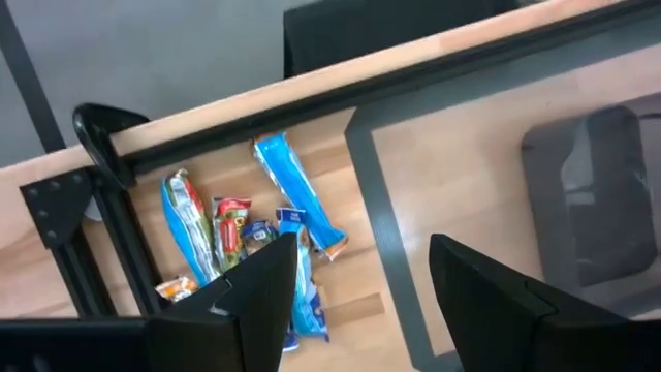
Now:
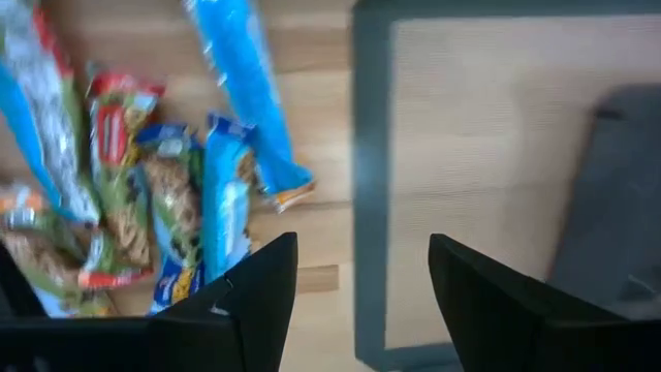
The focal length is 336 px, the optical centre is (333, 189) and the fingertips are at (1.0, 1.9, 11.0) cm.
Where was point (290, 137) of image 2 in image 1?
[326, 213]
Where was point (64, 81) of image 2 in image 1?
[200, 212]
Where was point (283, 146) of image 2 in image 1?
[323, 219]
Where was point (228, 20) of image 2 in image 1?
[279, 157]
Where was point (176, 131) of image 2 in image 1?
[261, 224]
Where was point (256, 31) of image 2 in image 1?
[295, 158]
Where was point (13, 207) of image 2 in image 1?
[180, 290]
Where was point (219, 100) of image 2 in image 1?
[281, 201]
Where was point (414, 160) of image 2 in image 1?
[408, 208]
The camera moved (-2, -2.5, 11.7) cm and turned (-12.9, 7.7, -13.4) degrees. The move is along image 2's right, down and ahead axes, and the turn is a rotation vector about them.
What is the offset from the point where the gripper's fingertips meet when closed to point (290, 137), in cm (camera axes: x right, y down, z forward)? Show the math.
In image 1: (326, 213)
Lens distortion: small
Without the rotation = (326, 213) rotated by (12.9, -7.7, 13.4) degrees = (284, 130)
Parallax in y = 130 - 137 = -7 px, too small to triangulate
Depth: about 20.6 cm
Right of the camera = (x - centre x) * depth / focal length = (290 - 333) * 20.6 / 336 = -2.6 cm
Down from the camera = (y - centre y) * depth / focal length = (137 - 189) * 20.6 / 336 = -3.2 cm
From the fingertips = (right, down, depth) - fingertips = (-2.6, -3.2, 20.6) - (1.0, 1.9, 11.0) = (-3.6, -5.1, 9.6) cm
Between the fingers? no
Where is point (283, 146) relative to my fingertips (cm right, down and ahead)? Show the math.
In image 1: (323, 219)
Lens distortion: small
Without the rotation = (323, 219) rotated by (12.9, -7.7, 13.4) degrees = (279, 135)
Parallax in y = 135 - 146 = -11 px
Pixels from centre = 135 - 189 = -54 px
Depth = (focal length * move down - pixels from centre * move ahead) / parallax = (336 * (-2.5) - (-54) * 11.7) / (-11) = (-840 - (-631.8)) / (-11) = -208.2 / (-11) = 18.9 cm
Right of the camera = (x - centre x) * depth / focal length = (283 - 333) * 18.9 / 336 = -2.8 cm
Down from the camera = (y - centre y) * depth / focal length = (146 - 189) * 18.9 / 336 = -2.4 cm
From the fingertips = (right, down, depth) - fingertips = (-2.8, -2.4, 18.9) - (1.0, 1.9, 11.0) = (-3.8, -4.3, 7.9) cm
Between the fingers? no
